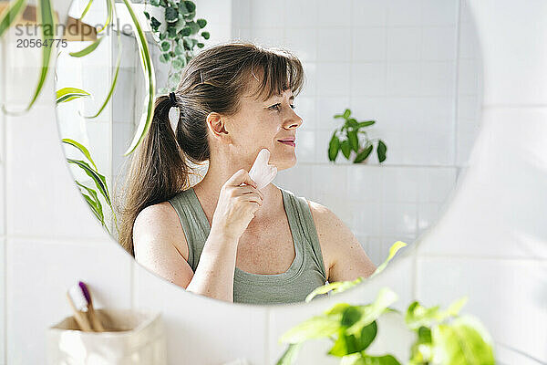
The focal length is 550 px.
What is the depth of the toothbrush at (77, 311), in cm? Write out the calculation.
Edge pixels: (77, 283), (93, 330)
Real size parallel to the image plane: about 8.4 cm
Size in the image = sqrt((93 - 77)^2 + (330 - 283)^2) = 50 px
Depth = focal length * real size / size in the image = 550 * 8.4 / 50 = 92.4 cm
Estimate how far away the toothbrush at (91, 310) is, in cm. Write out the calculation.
Edge pixels: (80, 280), (98, 332)
Real size parallel to the image plane: about 9.3 cm
Size in the image = sqrt((98 - 80)^2 + (332 - 280)^2) = 55 px
Depth = focal length * real size / size in the image = 550 * 9.3 / 55 = 93.0 cm
